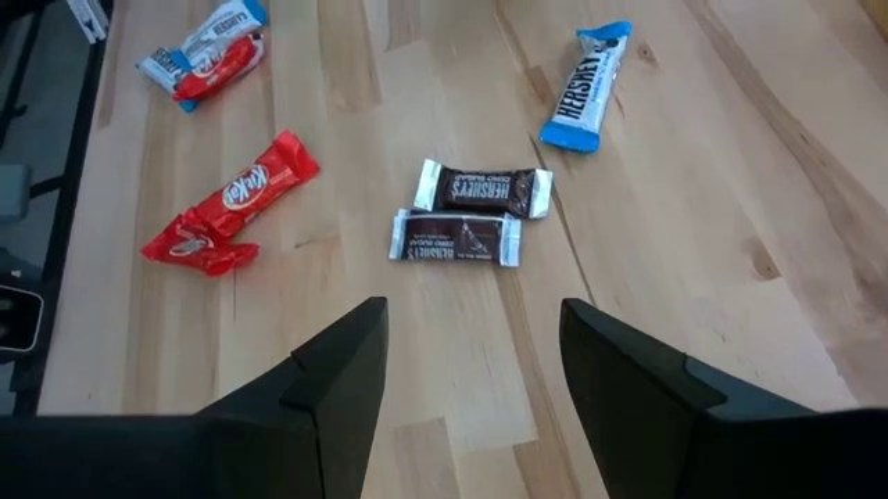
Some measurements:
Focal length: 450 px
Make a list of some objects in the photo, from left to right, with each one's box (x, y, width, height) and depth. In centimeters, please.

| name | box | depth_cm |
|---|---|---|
| red candy wrapper | [142, 209, 117, 68] | 29.8 |
| red candy wrapper | [173, 33, 91, 68] | 36.8 |
| red candy wrapper | [196, 130, 123, 110] | 30.6 |
| brown chocolate bar | [388, 209, 132, 59] | 26.3 |
| brown chocolate bar | [413, 159, 139, 60] | 25.7 |
| blue white chocolate bar | [540, 21, 93, 131] | 25.9 |

